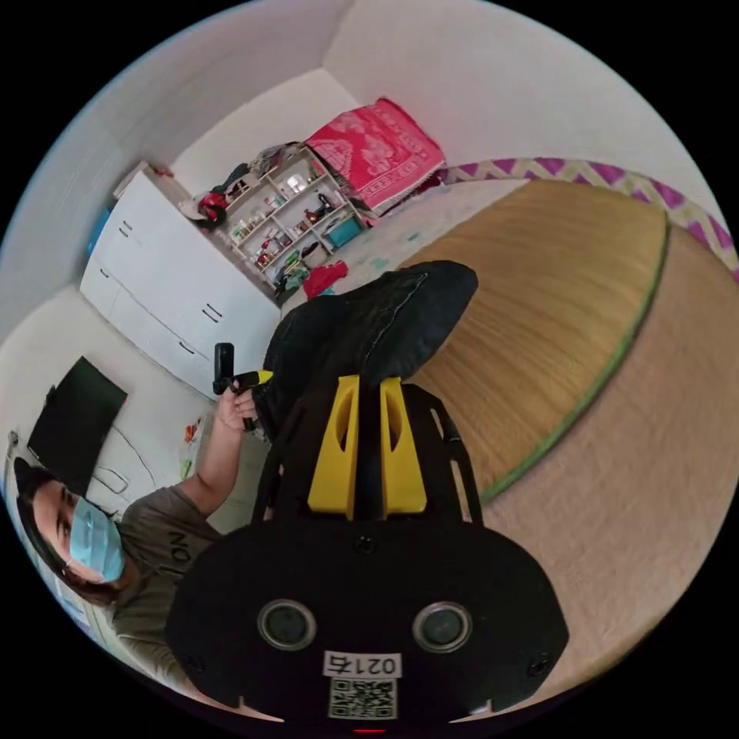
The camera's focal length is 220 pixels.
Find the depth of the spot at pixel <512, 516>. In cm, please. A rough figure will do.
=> Its depth is about 27 centimetres.
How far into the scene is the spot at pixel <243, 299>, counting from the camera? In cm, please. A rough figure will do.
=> Roughly 203 centimetres.
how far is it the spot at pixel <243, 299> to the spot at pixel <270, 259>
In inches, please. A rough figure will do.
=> About 28 inches, straight-line.
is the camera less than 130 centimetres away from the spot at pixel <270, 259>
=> No.
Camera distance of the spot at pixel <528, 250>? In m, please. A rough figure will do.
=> That's 0.58 metres.
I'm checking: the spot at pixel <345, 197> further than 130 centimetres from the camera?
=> Yes.
